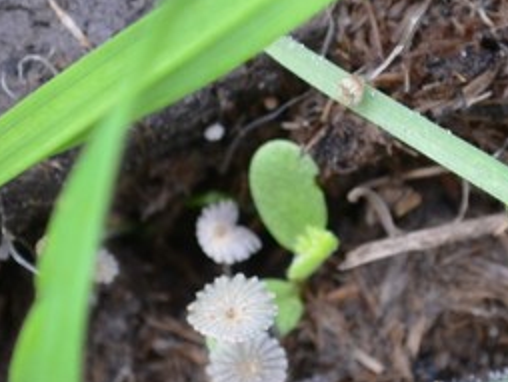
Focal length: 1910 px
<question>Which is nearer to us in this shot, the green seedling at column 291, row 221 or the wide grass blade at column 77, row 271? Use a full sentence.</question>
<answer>Measured from the camera, the closer of the green seedling at column 291, row 221 and the wide grass blade at column 77, row 271 is the wide grass blade.</answer>
